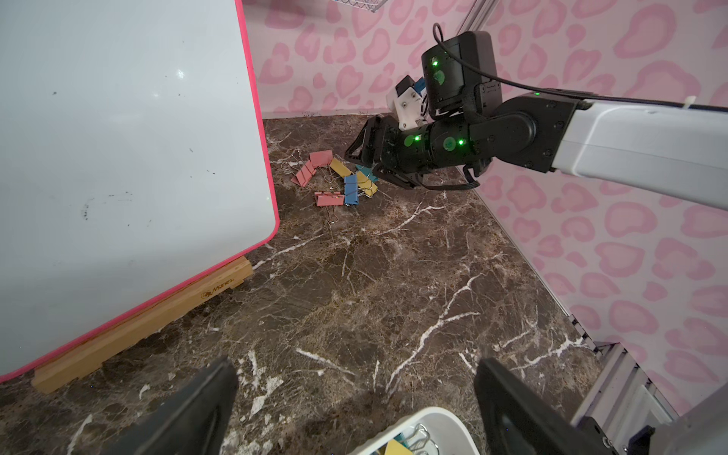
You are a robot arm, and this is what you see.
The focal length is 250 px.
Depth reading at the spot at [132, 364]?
27.7 centimeters

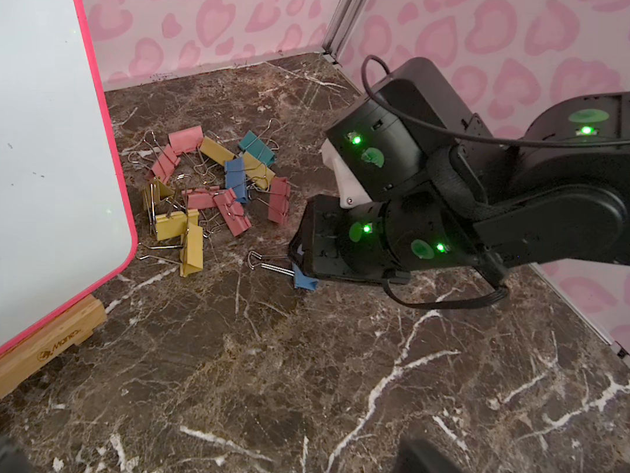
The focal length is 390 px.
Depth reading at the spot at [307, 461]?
36.1 centimeters

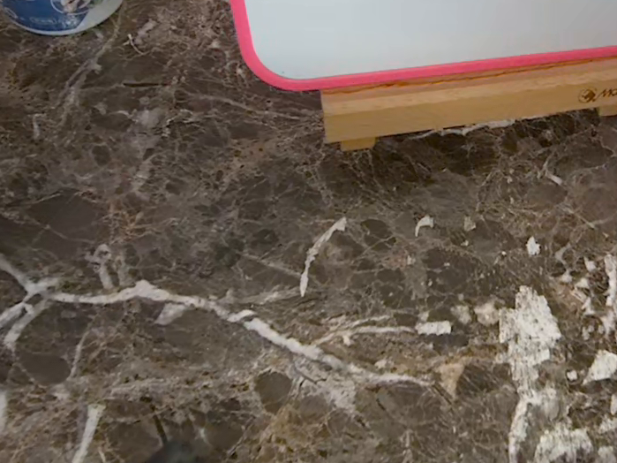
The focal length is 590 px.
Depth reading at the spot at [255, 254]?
32.4 centimeters

